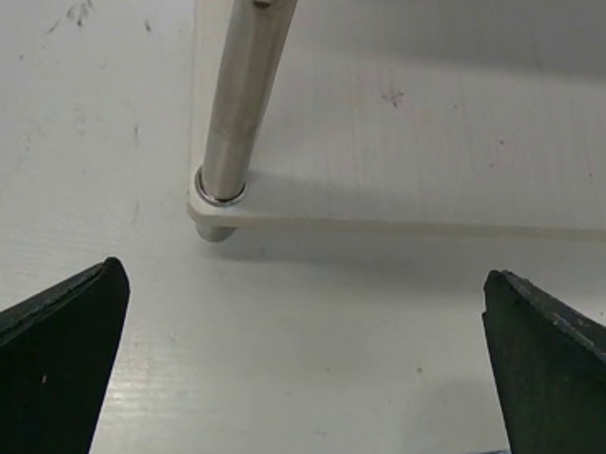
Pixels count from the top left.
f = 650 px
**Question:** How far into the scene is point (527,255), counting from the camera? Round it.
**Answer:** roughly 47 centimeters

**Question:** What distance separates point (585,191) from the camera? Round it.
**Answer:** roughly 43 centimeters

**Question:** Point (240,96) vs point (398,335): is the first one nearer the camera?
**Answer:** yes

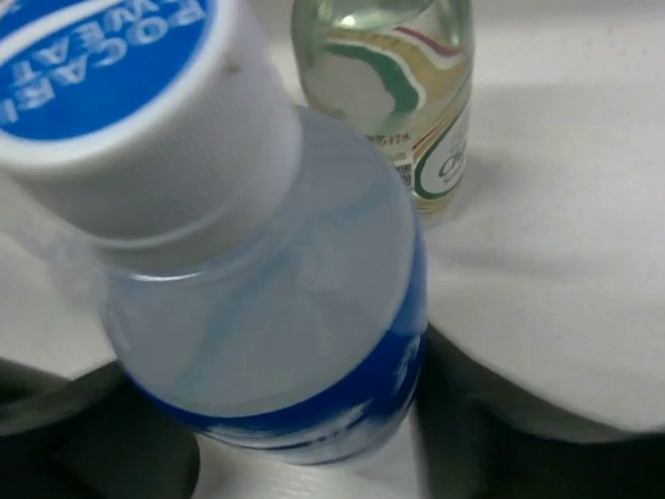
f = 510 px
**Question:** How far into the scene is point (98,462), counting from the camera? Round it.
**Answer:** roughly 8 centimeters

**Question:** What distance separates point (450,356) from the camera? Round it.
**Answer:** roughly 11 centimeters

**Question:** Point (388,348) vs point (645,212): is the first one nearer the camera?
**Answer:** yes

